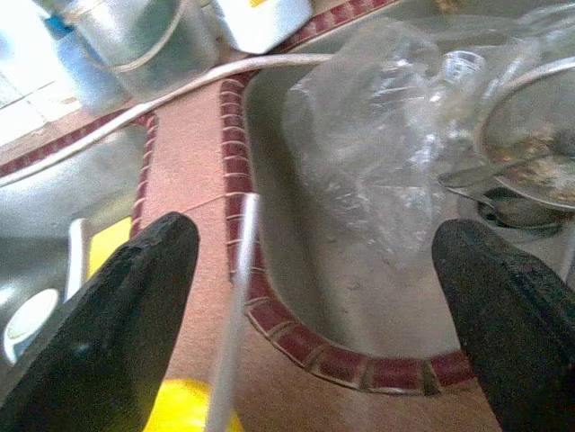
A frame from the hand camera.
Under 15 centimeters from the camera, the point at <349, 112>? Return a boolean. false
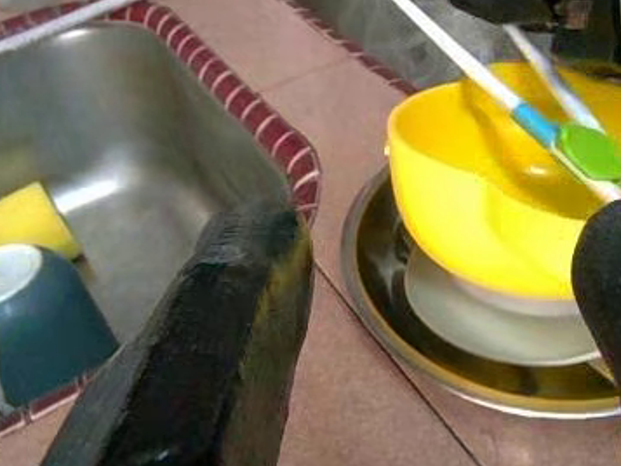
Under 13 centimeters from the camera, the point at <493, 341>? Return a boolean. false
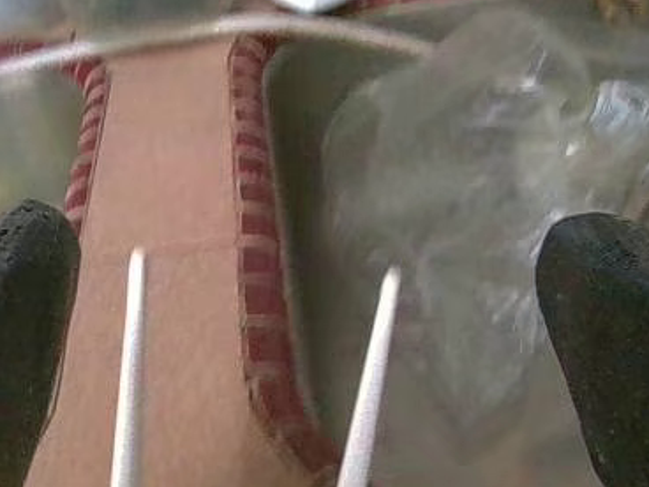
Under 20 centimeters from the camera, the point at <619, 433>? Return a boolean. true
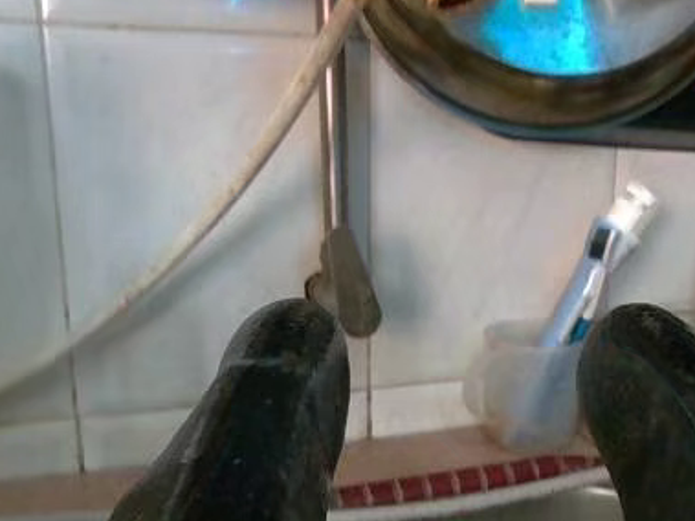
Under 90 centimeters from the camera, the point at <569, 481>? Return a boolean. true
